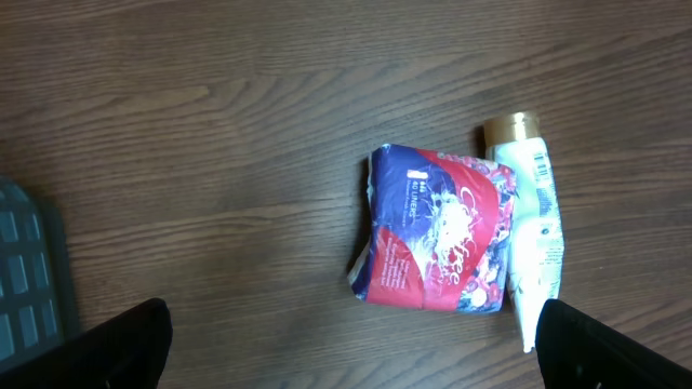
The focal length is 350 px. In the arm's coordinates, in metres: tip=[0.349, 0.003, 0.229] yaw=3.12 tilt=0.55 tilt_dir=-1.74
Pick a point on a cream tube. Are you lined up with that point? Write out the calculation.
Cream tube: pixel (515, 144)
Going straight down, the gripper lands at: (326, 252)
Error right in the picture ~ 0.166 m
Error up in the picture ~ 0.100 m
Picture right, in the arm's axes = (cos(yaw), sin(yaw)) = (cos(3.12), sin(3.12)) = (-1.000, 0.022)
Picture up, in the arm's axes = (-sin(yaw), cos(yaw)) = (-0.022, -1.000)
Move = error right * picture right + error up * picture up = 0.166 * (-1.000, 0.022) + 0.100 * (-0.022, -1.000) = (-0.168, -0.096) m
Goal = tip + move = (0.349, 0.003) + (-0.168, -0.096) = (0.181, -0.093) m
Length of the move = sqrt((-0.168)**2 + (-0.096)**2) = 0.193 m
Lined up (within 0.02 m)? 0.193 >= 0.02, so no
